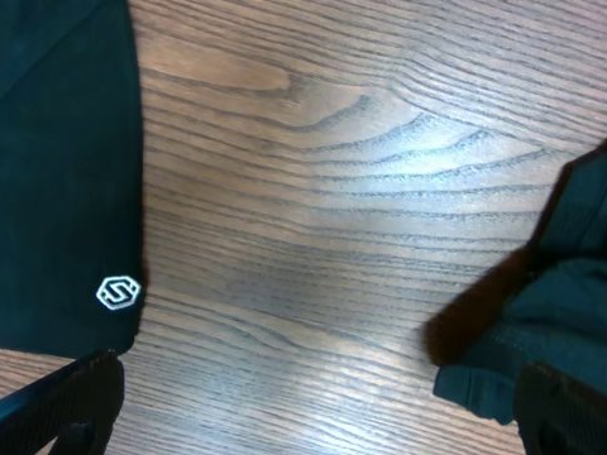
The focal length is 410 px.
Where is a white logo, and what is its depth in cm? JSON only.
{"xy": [119, 291], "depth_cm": 20.2}
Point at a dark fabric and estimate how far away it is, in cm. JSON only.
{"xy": [65, 125], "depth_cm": 19.8}
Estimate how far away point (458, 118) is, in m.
0.20
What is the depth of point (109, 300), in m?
0.20
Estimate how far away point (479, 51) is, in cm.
19.9
